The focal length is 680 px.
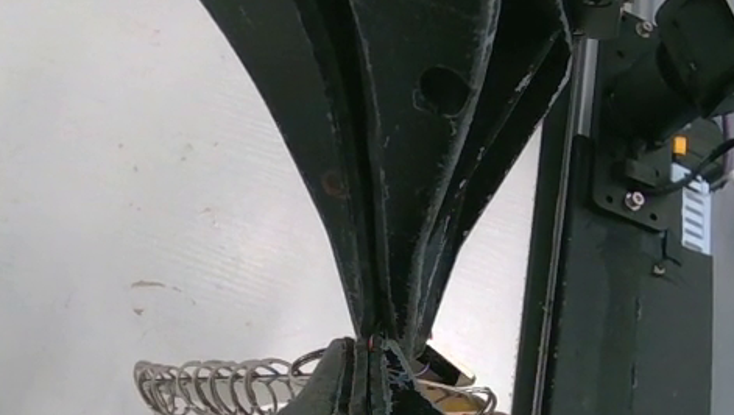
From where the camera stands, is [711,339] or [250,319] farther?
[711,339]

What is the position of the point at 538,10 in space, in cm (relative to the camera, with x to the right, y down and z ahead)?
(3.2, -3.6, 12.9)

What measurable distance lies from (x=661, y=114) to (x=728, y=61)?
8.0 cm

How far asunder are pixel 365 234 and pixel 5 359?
0.28 meters

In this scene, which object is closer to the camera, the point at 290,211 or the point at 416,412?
the point at 416,412

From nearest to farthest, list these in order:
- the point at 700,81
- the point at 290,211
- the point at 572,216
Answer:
the point at 290,211 < the point at 700,81 < the point at 572,216

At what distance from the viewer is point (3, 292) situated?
350mm

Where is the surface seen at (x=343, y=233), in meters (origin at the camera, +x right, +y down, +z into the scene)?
(-0.005, 0.005, 0.139)

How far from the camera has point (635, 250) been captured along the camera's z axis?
1.657ft

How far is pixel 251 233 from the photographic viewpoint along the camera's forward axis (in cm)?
41.0

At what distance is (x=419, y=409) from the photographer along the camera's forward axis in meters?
0.10

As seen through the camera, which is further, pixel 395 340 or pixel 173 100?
pixel 173 100

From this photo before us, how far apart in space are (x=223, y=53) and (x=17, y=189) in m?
0.15

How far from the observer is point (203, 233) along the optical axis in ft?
1.31

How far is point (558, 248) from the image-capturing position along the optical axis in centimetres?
48.8

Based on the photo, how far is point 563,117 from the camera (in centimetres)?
53.4

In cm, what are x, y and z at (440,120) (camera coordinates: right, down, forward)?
(1.2, -1.4, 11.1)

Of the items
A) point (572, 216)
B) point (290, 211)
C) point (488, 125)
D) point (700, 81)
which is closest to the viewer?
point (488, 125)

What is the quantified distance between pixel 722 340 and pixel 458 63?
49.2 cm

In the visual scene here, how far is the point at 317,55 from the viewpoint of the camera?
0.11 m

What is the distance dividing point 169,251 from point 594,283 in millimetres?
293

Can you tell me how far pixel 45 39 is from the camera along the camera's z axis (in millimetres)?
415

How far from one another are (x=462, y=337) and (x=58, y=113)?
278 millimetres
